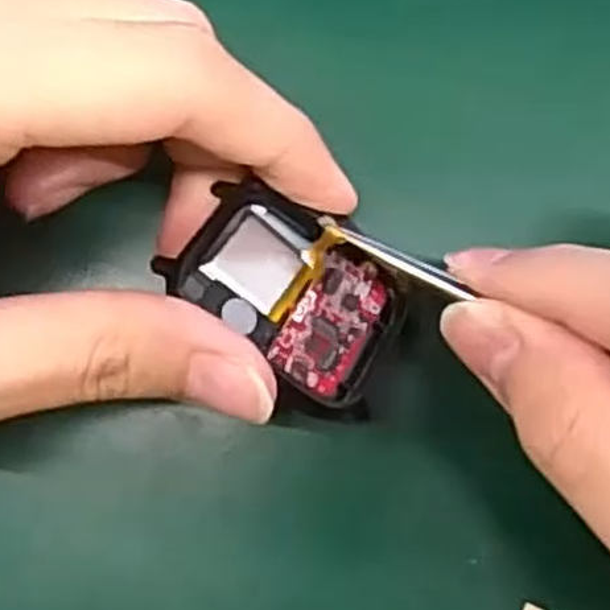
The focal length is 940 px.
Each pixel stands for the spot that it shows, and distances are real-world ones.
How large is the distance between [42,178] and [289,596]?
9.9 centimetres

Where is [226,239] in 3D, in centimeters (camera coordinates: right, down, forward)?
(-1.5, -1.3, 18.2)

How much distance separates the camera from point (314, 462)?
0.201 metres

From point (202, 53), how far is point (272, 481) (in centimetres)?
9.1

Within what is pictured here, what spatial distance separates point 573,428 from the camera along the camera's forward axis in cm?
15.3

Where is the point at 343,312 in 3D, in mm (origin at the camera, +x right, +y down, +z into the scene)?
(8, 1, 184)

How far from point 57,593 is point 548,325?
113 millimetres

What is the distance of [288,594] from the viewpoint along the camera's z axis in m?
0.197

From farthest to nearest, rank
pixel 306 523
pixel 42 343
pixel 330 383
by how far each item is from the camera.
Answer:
1. pixel 306 523
2. pixel 330 383
3. pixel 42 343

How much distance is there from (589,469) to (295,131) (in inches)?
3.05

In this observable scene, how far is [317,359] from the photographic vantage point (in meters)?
0.178

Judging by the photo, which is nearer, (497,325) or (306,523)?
(497,325)

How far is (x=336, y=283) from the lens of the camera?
0.186m

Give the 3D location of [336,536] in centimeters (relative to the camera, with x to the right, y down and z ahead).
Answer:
(0.7, 4.9, 19.9)

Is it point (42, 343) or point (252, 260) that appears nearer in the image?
point (42, 343)

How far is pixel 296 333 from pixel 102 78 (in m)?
0.061

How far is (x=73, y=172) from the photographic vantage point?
185 mm

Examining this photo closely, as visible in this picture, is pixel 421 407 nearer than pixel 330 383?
No

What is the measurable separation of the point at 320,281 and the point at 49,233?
0.068m

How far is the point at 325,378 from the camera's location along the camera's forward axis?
17.7 cm

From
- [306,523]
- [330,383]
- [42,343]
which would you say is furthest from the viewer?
[306,523]

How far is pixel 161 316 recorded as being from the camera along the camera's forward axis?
0.524 feet

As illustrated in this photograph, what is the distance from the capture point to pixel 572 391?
0.154 meters
